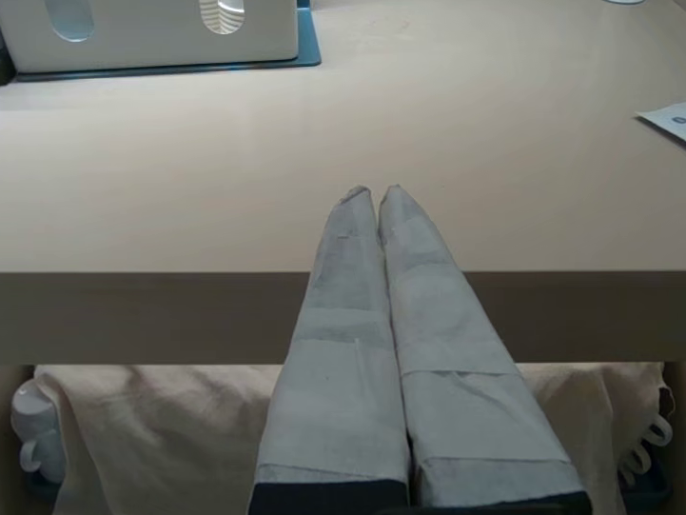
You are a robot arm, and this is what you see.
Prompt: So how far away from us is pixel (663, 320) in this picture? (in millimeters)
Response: Roughly 428 millimeters

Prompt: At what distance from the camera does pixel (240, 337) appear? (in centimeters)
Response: Roughly 43.3 centimeters

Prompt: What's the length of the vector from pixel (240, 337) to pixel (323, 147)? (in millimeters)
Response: Roughly 169 millimeters

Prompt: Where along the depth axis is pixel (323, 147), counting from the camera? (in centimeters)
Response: Roughly 49.9 centimeters

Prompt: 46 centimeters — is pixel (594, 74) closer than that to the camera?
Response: No

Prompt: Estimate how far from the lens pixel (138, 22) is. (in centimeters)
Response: Roughly 56.6 centimeters

